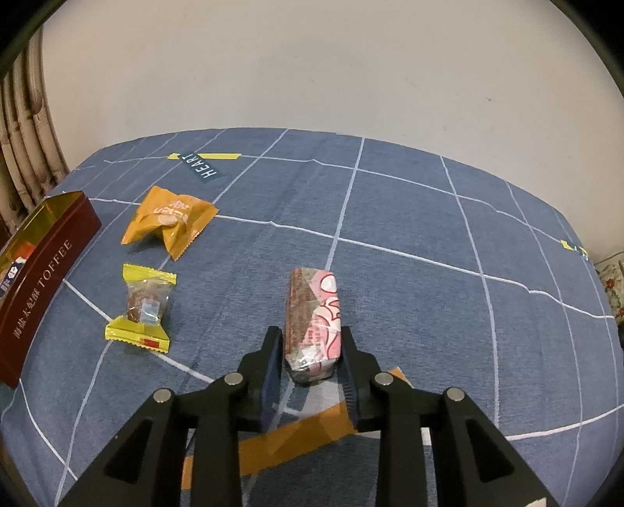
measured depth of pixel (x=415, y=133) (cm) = 30.0
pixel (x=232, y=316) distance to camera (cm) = 13.7
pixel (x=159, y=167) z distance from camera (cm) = 28.7
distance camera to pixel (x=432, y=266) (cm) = 16.4
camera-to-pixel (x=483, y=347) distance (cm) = 11.9
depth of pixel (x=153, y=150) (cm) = 34.7
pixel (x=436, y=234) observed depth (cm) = 18.7
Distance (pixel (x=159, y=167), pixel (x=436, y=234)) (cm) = 37.0
